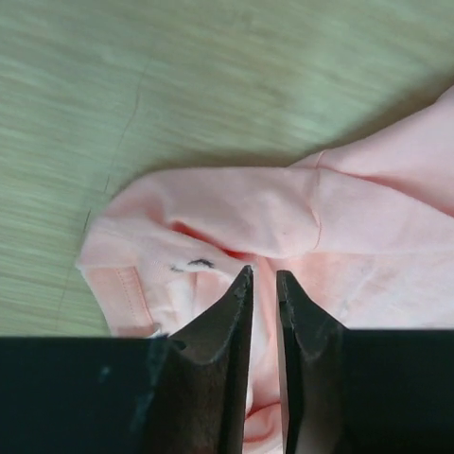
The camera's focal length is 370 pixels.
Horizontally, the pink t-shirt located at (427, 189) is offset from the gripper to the right.
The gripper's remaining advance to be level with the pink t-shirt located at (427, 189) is 7.5 cm.
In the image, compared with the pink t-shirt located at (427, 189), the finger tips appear lower.
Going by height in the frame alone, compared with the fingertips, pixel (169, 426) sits lower.
